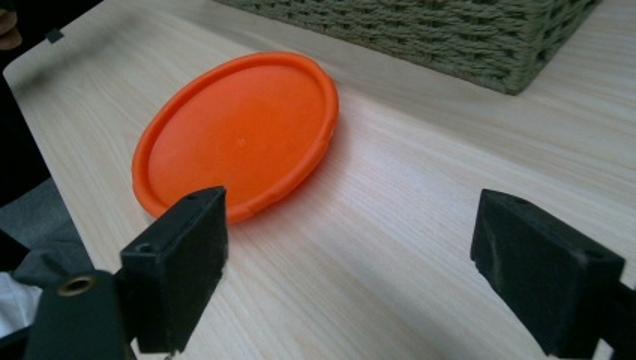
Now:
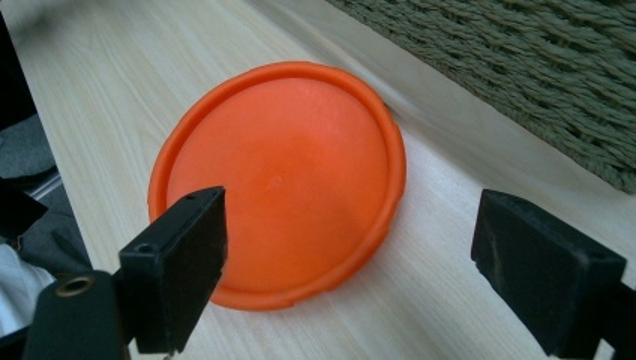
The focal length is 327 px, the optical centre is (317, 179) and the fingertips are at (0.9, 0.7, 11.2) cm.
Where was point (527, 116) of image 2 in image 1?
[430, 57]
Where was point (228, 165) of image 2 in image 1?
[201, 140]
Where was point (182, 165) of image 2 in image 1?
[160, 148]
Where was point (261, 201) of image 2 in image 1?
[229, 158]
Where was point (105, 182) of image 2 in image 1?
[94, 177]
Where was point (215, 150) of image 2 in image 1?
[189, 130]
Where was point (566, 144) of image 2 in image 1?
[461, 69]
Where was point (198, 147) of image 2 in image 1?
[174, 130]
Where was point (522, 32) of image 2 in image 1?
out of view
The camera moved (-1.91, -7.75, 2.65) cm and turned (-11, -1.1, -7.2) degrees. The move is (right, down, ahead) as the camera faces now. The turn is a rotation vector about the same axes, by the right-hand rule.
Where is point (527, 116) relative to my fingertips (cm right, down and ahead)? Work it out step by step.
Same point in image 1: (430, 57)
Lens distortion: small
With the camera's turn undone = (430, 57) rotated by (11, 1.1, 7.2) degrees = (468, -4)
Disparity in y = -4 - 116 = -120 px
Pixels from centre = -4 - 179 = -183 px
Depth = (focal length * move down - pixels from centre * move ahead) / disparity = (327 * (-7.75) - (-183) * 2.65) / (-120) = (-2534.25 - (-484.95)) / (-120) = -2049.3 / (-120) = 17.1 cm
Right of the camera = (x - centre x) * depth / focal length = (527 - 317) * 17.1 / 327 = 11.0 cm
Down from the camera = (y - centre y) * depth / focal length = (116 - 179) * 17.1 / 327 = -3.3 cm
From the fingertips = (right, down, depth) - fingertips = (11.0, -3.3, 17.1) - (0.9, 0.7, 11.2) = (10.1, -4.0, 5.9) cm
Would the fingertips close on that exact spot? no
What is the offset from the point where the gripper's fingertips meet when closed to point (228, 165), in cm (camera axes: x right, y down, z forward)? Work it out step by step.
Same point in image 1: (201, 140)
Lens distortion: small
With the camera's turn undone = (201, 140) rotated by (11, 1.1, 7.2) degrees = (213, 60)
Disparity in y = 60 - 165 = -105 px
Pixels from centre = 60 - 179 = -119 px
Depth = (focal length * move down - pixels from centre * move ahead) / disparity = (327 * (-7.75) - (-119) * 2.65) / (-105) = (-2534.25 - (-315.35)) / (-105) = -2218.9 / (-105) = 21.1 cm
Right of the camera = (x - centre x) * depth / focal length = (228 - 317) * 21.1 / 327 = -5.7 cm
Down from the camera = (y - centre y) * depth / focal length = (165 - 179) * 21.1 / 327 = -0.9 cm
From the fingertips = (right, down, depth) - fingertips = (-5.7, -0.9, 21.1) - (0.9, 0.7, 11.2) = (-6.6, -1.6, 9.9) cm
Would the fingertips close on that exact spot? no
